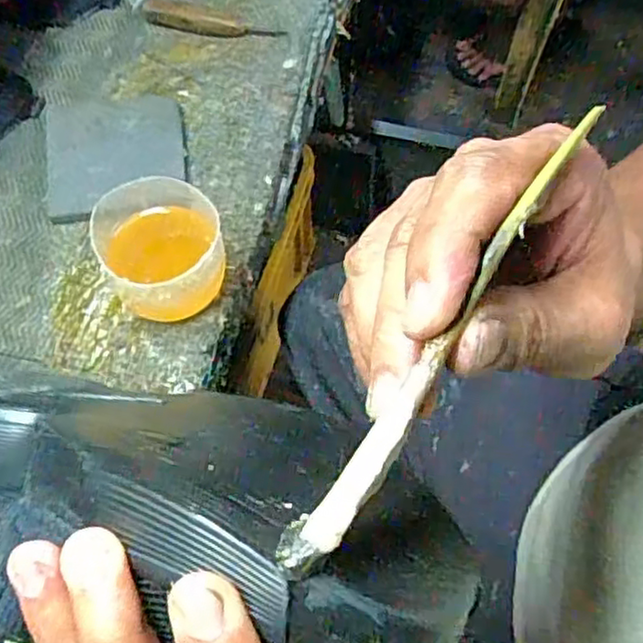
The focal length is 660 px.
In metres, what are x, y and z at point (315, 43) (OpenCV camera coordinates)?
(-0.006, -0.275, 0.646)

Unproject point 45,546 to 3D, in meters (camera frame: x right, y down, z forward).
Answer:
(-0.073, 0.060, 0.176)

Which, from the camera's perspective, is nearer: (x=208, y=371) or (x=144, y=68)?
(x=208, y=371)

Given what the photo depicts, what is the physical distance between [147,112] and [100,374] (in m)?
0.24

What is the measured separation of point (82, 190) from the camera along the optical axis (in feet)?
1.80

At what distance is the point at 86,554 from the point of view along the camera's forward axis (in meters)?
0.16

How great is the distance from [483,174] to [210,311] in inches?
15.03

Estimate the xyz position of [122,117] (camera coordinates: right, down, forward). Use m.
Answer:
(-0.177, -0.182, 0.579)

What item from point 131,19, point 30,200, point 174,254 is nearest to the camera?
point 174,254

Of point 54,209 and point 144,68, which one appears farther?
point 144,68

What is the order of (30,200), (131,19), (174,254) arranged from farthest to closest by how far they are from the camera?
(131,19) → (30,200) → (174,254)

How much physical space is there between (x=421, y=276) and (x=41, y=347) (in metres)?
0.44

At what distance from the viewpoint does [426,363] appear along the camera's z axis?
15.7 cm

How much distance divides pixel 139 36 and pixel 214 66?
3.40 inches

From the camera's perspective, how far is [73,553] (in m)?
0.17

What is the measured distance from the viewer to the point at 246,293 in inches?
21.43

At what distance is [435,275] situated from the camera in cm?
15.8

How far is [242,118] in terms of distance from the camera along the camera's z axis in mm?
598

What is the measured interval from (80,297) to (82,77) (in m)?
0.23

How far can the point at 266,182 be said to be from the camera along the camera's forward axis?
1.867 feet

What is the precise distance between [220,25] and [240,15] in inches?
0.96

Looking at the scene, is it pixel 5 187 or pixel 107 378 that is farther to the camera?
pixel 5 187

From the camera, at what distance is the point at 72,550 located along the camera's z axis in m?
0.17
